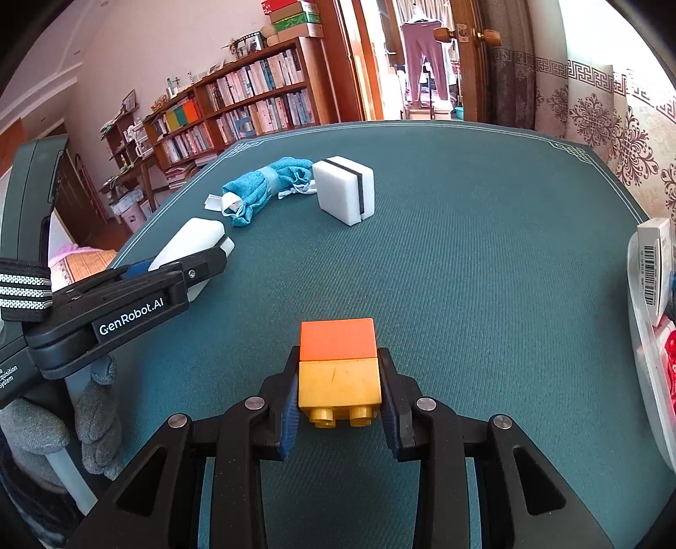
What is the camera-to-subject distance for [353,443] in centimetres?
10.7

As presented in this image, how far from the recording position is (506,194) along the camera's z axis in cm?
20.5

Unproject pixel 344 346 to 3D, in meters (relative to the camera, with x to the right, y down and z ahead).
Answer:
(0.002, 0.024, 0.102)

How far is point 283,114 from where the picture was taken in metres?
1.213

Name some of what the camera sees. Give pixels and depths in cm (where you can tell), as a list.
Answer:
- stacked toy block [338,367]: 9.7 cm
- clear plastic container [646,329]

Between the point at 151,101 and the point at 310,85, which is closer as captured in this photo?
the point at 310,85

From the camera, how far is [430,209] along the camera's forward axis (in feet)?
0.684

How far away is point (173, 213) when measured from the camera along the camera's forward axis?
1.122 feet

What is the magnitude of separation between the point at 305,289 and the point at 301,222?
0.270ft

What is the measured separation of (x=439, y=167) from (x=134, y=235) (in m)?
0.476

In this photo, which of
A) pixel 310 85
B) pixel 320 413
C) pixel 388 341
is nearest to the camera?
pixel 320 413

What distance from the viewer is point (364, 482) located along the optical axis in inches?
3.68

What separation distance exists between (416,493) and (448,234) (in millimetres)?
173

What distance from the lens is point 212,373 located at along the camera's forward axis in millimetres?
147

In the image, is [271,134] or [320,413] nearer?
[320,413]

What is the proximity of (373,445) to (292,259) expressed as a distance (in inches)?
5.75

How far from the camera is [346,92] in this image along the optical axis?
1.145 m

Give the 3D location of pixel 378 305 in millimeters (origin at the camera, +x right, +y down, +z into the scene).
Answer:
(24, 12, 157)
